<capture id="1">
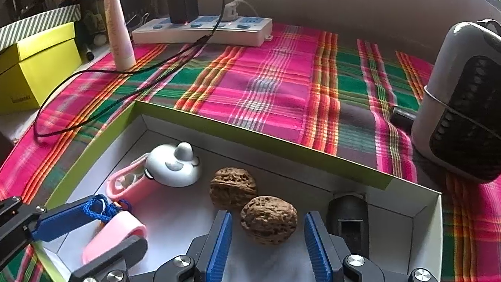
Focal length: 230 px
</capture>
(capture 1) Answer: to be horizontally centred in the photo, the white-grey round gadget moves right.
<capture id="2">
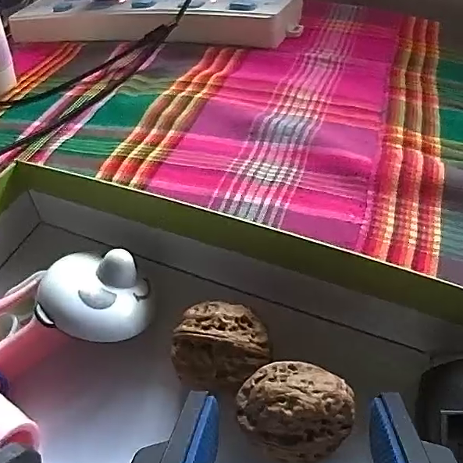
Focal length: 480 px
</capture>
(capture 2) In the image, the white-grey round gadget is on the left.
